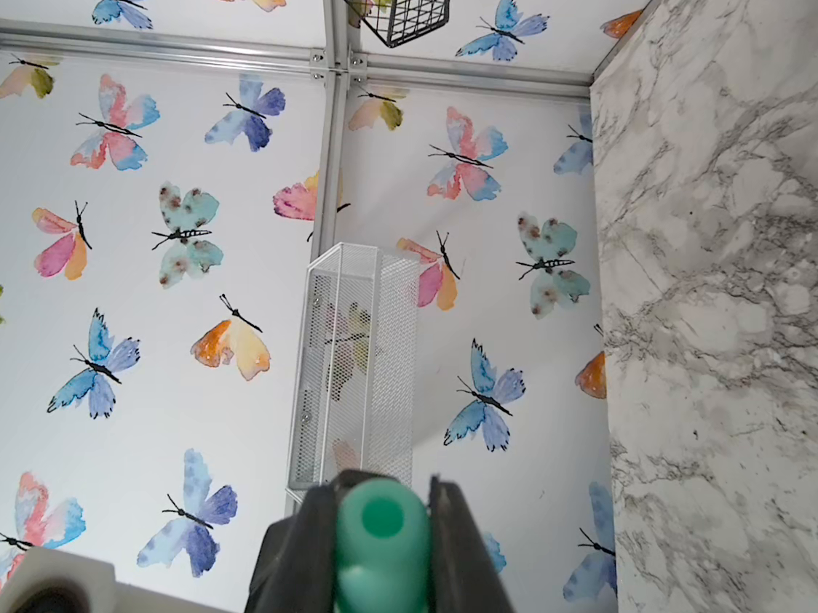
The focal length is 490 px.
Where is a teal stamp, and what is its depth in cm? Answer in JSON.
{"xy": [378, 559], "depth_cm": 7.5}
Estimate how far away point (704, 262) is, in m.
0.465
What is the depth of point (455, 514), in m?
0.084
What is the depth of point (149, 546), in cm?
63.2
